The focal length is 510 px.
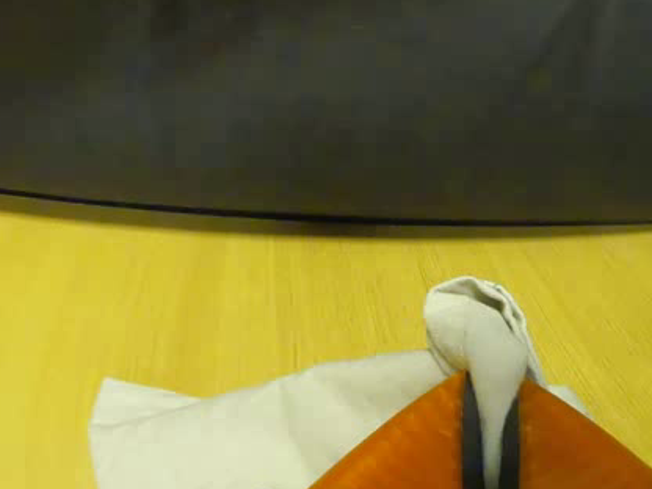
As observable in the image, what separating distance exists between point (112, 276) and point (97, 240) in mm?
55

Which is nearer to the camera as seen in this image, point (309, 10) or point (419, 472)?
point (419, 472)

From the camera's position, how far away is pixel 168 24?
34.9 centimetres

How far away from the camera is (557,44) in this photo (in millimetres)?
384

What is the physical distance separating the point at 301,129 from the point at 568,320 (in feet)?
1.020

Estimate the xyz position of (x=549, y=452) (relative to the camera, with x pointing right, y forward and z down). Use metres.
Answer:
(0.046, 0.100, 0.057)

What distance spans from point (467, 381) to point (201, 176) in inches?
14.80

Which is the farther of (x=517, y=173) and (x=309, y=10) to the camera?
(x=517, y=173)

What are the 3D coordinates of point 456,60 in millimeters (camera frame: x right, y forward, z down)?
(106, 390, -179)

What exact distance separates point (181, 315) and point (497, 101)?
351 millimetres

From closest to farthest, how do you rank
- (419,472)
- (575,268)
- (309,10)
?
(419,472), (309,10), (575,268)

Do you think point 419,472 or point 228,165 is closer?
point 419,472

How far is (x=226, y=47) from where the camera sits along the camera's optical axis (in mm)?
369

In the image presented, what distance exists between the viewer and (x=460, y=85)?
0.409 meters

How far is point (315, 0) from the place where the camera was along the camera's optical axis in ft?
1.129

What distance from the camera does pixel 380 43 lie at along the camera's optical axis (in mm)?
375

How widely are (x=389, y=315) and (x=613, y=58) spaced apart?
0.352m

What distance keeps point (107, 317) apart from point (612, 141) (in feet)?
1.750

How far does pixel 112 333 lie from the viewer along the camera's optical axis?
14.64 inches

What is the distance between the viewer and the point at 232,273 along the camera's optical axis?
0.442m

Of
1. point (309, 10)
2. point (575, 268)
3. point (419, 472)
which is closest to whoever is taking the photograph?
point (419, 472)

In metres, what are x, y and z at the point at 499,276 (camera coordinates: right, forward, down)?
(0.165, 0.465, 0.038)

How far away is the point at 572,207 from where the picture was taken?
0.527 meters
